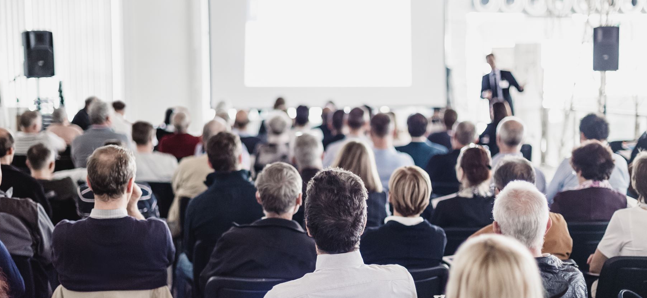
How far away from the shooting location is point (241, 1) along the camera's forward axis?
880cm

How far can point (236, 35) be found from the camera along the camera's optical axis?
29.1 feet

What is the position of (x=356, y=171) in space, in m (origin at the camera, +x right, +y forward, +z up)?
(0.19, 3.47, -0.13)

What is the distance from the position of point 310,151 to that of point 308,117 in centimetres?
232

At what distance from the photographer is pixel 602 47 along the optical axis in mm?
7499

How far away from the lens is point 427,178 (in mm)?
2685

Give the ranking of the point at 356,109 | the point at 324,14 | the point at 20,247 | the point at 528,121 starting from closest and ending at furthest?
the point at 20,247
the point at 356,109
the point at 324,14
the point at 528,121

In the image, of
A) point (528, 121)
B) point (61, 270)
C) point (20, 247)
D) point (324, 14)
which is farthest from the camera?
point (528, 121)

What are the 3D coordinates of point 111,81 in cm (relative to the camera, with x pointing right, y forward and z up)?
(-344, 971, 110)

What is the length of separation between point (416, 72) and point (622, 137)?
3598 mm

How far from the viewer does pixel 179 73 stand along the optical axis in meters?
10.2

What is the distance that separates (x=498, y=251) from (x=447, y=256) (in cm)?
178

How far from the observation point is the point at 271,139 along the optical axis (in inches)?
201

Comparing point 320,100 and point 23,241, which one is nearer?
point 23,241

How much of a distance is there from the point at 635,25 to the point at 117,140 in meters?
10.3

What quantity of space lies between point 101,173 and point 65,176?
1.80 m

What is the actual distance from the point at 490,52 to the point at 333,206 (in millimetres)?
10030

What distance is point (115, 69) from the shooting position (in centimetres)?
981

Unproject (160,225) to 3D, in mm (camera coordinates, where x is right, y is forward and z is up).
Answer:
(-612, 2247, -288)

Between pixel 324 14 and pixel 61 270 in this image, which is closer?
pixel 61 270

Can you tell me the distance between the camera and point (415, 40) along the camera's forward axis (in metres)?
9.27

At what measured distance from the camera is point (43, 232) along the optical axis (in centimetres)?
266

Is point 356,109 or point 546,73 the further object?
point 546,73
